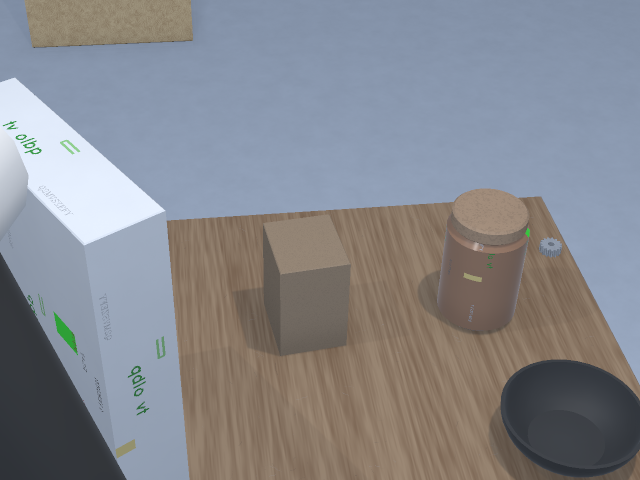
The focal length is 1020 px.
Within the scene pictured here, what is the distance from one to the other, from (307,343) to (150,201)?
35.3cm

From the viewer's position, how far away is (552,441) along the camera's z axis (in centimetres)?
84.5

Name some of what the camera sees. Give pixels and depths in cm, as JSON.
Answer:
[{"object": "jar", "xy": [483, 259], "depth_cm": 89.2}, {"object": "bowl", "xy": [571, 417], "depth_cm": 86.6}]

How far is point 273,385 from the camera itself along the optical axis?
0.892 metres

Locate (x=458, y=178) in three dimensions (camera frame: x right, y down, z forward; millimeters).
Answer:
(338, -150, 2481)

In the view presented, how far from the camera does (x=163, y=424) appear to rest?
0.692m

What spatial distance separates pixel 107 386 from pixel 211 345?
29.5 centimetres

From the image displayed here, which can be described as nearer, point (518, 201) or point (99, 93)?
point (518, 201)

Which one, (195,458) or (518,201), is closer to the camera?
(195,458)

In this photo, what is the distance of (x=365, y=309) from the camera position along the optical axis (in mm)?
972

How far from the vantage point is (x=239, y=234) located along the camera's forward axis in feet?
3.472

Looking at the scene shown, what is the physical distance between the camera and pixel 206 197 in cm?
239.5

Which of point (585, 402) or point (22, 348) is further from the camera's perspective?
point (585, 402)

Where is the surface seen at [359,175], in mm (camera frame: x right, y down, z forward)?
(96, -157, 2481)

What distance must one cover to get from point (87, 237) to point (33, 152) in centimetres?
9.7

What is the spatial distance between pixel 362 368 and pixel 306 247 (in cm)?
12.2

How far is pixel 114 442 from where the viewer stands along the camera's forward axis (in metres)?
0.668

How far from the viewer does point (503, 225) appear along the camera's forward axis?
0.885 metres
